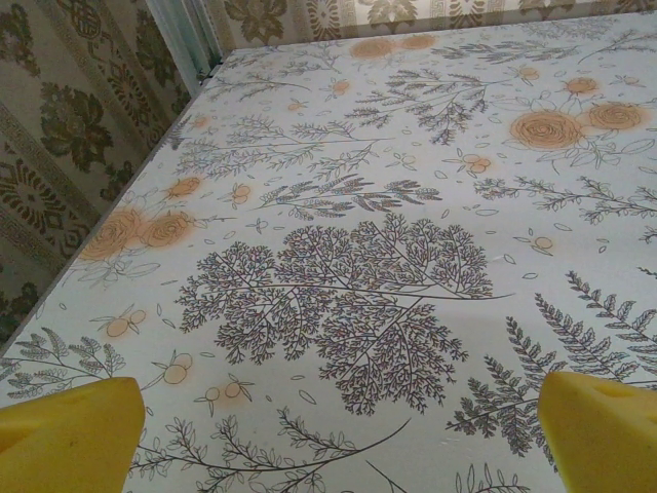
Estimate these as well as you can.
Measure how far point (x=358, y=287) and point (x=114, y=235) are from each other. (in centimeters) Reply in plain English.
I get 16.4 cm.

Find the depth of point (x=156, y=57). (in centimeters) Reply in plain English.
I'd estimate 40.7 cm.

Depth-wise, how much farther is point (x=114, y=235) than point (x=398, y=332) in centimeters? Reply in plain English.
It's 7.7 cm farther away.

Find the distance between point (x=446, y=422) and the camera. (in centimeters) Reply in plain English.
It's 14.8 cm away.

